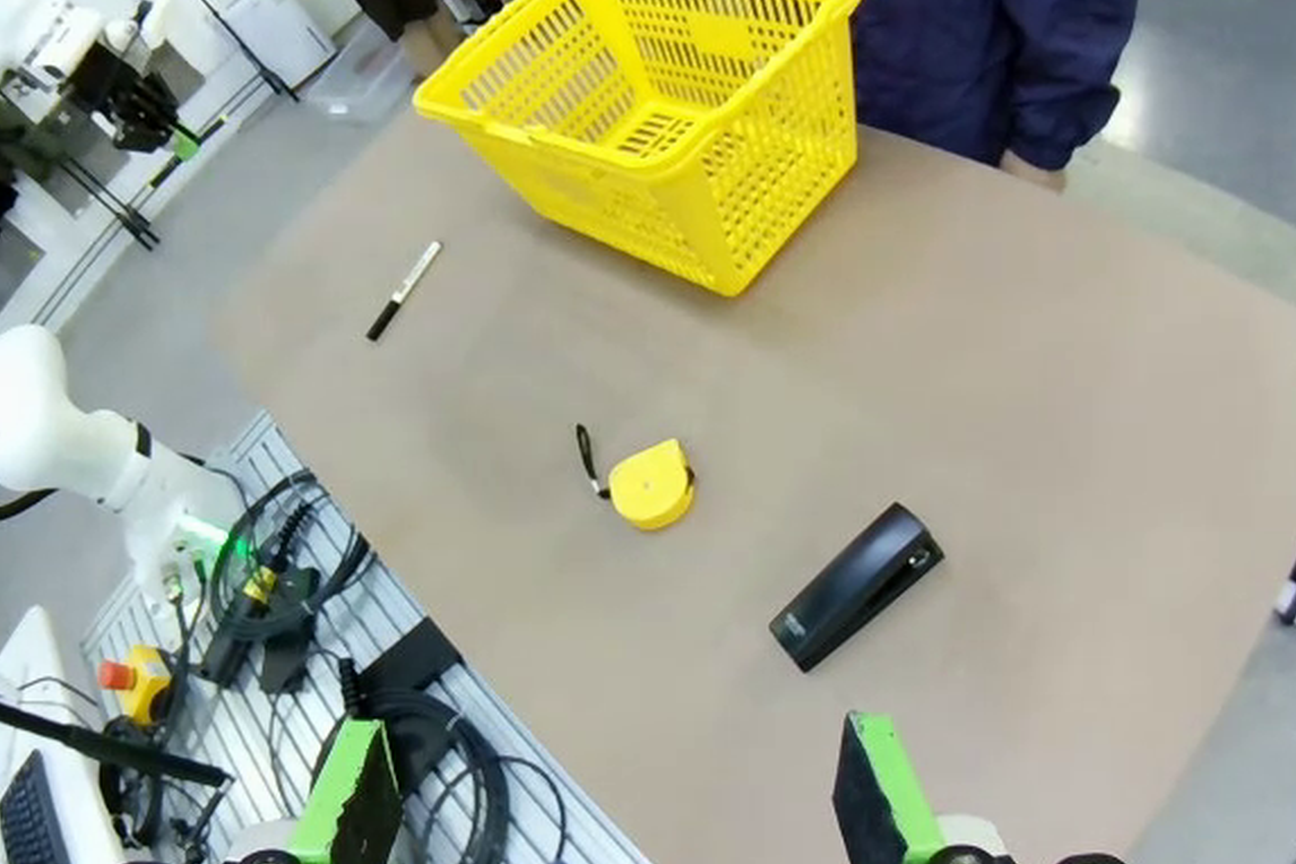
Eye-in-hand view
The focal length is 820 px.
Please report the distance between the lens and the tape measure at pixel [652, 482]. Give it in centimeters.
59.3

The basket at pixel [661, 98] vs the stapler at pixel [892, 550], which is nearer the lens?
stapler

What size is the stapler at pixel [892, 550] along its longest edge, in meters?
0.112

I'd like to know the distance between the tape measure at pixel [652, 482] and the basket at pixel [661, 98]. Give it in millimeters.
476

